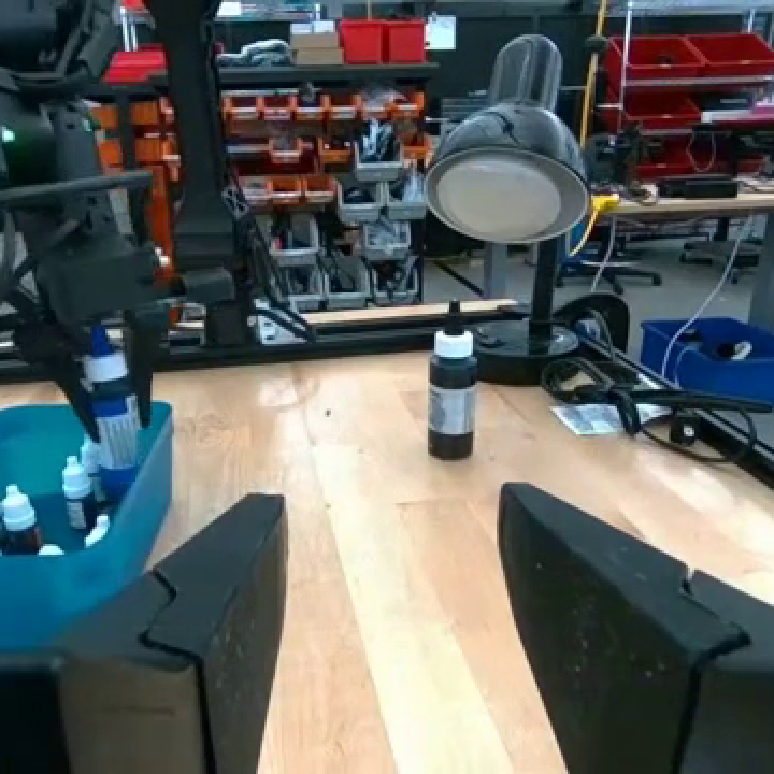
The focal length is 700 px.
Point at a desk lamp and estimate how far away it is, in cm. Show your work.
Position in the image: (508, 194)
Edge pixels: (450, 226), (589, 196)
Size in pixels = sqrt((589 - 450)^2 + (226 - 196)^2) = 142 px
True size ≈ 11.1 cm
Depth = focal length * true size / size in pixels = 700 * 11.1 / 142 = 54.7 cm
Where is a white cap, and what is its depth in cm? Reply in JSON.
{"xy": [20, 517], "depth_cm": 40.3}
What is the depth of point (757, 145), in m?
2.804
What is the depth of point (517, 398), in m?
0.642
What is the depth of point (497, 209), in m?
0.551
